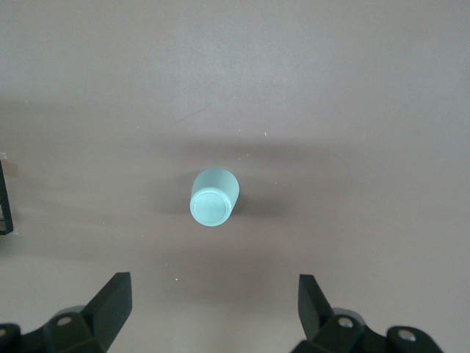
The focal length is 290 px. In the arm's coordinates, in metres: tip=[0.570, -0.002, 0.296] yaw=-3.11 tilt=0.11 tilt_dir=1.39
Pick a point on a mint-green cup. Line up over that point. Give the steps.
Mint-green cup: at (216, 187)
Spot straight below the gripper: (232, 174)
Gap right in the image ≈ -0.019 m
Gap up in the image ≈ -0.003 m
Image right, in the arm's axes = (cos(yaw), sin(yaw)) = (cos(-3.11), sin(-3.11)) = (-1.000, -0.032)
Image up, in the arm's axes = (-sin(yaw), cos(yaw)) = (0.032, -1.000)
Move = gap right × image right + gap up × image up = -0.019 × (-1.000, -0.032) + (-0.003) × (0.032, -1.000) = (0.019, 0.004) m
New position = tip + move = (0.570, -0.002) + (0.019, 0.004) = (0.589, 0.002) m
Length of the move = √(0.019² + 0.004²) = 0.019 m
Lined up before moving (within 0.02 m)? 0.019 < 0.02, so yes
